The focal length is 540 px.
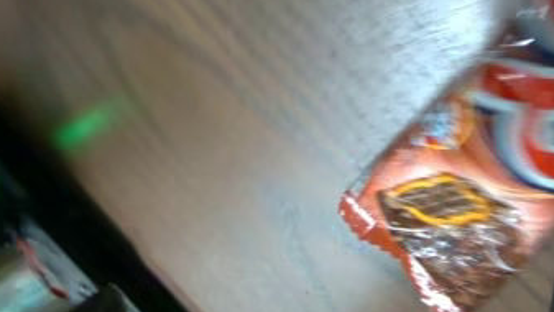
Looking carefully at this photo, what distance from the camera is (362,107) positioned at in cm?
15.1

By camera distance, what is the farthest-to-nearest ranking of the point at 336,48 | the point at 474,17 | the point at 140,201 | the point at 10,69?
1. the point at 10,69
2. the point at 140,201
3. the point at 336,48
4. the point at 474,17

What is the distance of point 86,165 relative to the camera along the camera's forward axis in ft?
1.041

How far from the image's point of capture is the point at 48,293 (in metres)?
0.399

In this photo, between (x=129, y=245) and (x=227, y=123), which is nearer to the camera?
(x=227, y=123)

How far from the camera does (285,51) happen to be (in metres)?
0.160

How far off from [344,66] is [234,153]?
74 millimetres

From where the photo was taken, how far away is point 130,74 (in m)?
0.229

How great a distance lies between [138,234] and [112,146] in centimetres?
6.5

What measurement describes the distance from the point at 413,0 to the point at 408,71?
1.9cm

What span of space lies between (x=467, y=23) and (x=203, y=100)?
113 mm

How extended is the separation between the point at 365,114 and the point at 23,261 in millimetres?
317

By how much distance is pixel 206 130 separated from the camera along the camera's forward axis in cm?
21.3

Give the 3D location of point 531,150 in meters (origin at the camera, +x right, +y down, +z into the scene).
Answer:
(0.044, -0.001, 0.089)

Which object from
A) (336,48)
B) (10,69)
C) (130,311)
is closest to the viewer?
(336,48)

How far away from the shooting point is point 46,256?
0.368 meters

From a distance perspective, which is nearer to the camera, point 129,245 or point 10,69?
point 10,69

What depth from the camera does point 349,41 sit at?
0.464 feet

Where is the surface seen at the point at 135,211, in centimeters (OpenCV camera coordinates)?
(-7.7, 3.0, 30.6)

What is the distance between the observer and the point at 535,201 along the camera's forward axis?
3.83 inches

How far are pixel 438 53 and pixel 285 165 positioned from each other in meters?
0.079

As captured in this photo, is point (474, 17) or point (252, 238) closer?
point (474, 17)

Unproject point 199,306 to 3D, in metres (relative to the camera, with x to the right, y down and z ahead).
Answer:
(-0.044, 0.087, 0.321)
